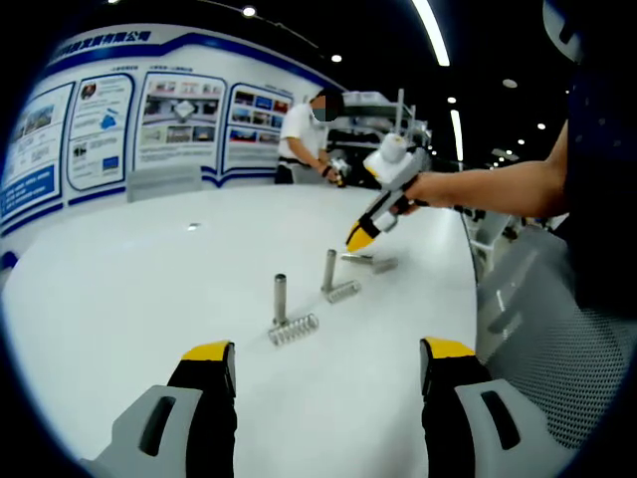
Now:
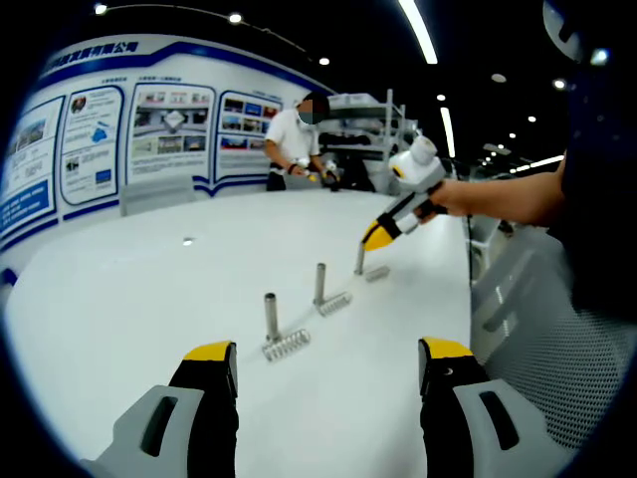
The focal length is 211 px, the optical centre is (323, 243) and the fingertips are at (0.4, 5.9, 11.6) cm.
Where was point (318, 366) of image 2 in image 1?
[324, 353]
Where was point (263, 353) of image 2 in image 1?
[269, 336]
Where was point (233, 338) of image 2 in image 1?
[233, 334]
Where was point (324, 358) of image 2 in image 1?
[330, 346]
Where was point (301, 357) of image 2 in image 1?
[308, 343]
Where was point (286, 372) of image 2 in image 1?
[292, 357]
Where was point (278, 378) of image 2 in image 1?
[283, 363]
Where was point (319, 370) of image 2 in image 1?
[326, 357]
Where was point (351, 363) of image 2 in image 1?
[358, 351]
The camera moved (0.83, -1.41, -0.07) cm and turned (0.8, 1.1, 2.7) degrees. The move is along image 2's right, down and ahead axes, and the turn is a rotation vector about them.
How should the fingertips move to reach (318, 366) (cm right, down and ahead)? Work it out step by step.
In image 1: (324, 353)
Lens distortion: too large to triangulate
Estimated depth ≈ 18.1 cm
Right of the camera ≈ -0.6 cm
Down from the camera ≈ 12.0 cm
From the fingertips = (right, down, depth) - fingertips = (-0.6, 12.0, 18.1) - (0.4, 5.9, 11.6) = (-1.0, 6.1, 6.5) cm
Is that point where the fingertips would close? no
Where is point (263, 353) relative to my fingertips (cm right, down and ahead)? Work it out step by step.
In image 1: (269, 336)
Lens distortion: too large to triangulate
Estimated depth ≈ 19.0 cm
Right of the camera ≈ -6.2 cm
Down from the camera ≈ 11.2 cm
From the fingertips = (right, down, depth) - fingertips = (-6.2, 11.2, 19.0) - (0.4, 5.9, 11.6) = (-6.6, 5.3, 7.4) cm
Is that point where the fingertips would close? no
